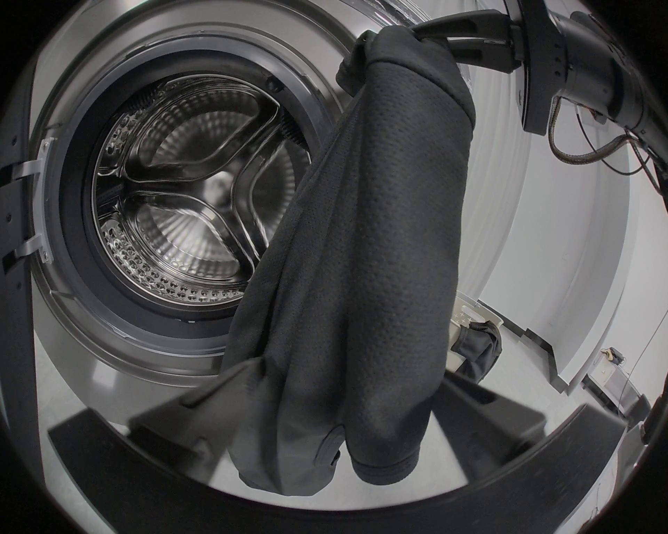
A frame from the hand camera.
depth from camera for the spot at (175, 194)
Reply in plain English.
I'd estimate 312 mm.
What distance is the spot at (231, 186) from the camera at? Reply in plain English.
Maybe 364 mm.
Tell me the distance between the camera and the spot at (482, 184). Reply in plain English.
Estimated at 954 mm.
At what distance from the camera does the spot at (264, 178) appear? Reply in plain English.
395 mm, roughly.
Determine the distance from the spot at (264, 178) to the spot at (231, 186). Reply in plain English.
About 80 mm.
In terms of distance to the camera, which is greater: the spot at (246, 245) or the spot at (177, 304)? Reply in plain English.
My answer is the spot at (246, 245).
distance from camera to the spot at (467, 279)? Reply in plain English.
I'd estimate 1417 mm.
